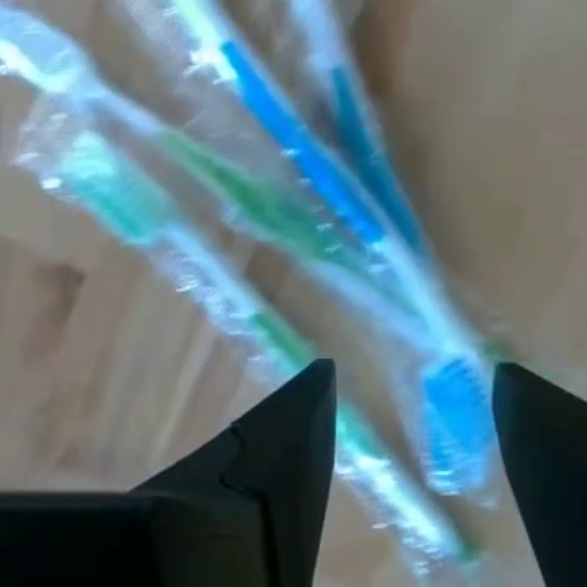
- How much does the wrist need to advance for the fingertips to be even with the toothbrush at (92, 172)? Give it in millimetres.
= 58
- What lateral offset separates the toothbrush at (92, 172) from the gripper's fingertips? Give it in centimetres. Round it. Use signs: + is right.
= -9
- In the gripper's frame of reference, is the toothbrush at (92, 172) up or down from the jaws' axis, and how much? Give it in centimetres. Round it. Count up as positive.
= 4
